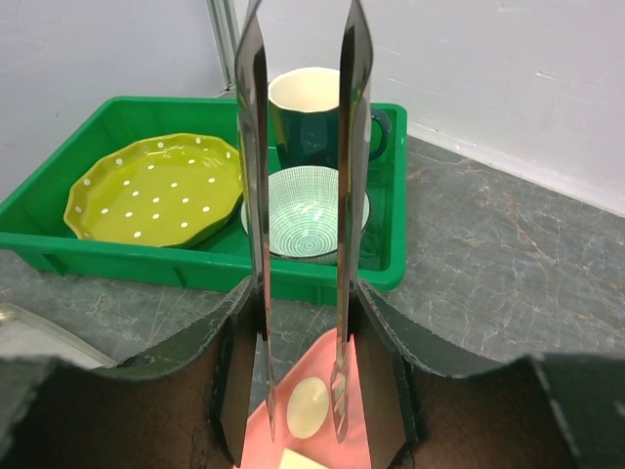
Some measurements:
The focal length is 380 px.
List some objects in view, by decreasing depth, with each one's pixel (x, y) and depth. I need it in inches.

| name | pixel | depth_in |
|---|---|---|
| yellow polka dot plate | [172, 190] | 16.9 |
| green plastic bin | [32, 226] | 14.7 |
| dark green mug | [304, 109] | 14.4 |
| white bowl | [304, 199] | 14.3 |
| metallic gray object | [22, 332] | 12.9 |
| pink plate | [260, 451] | 10.0 |

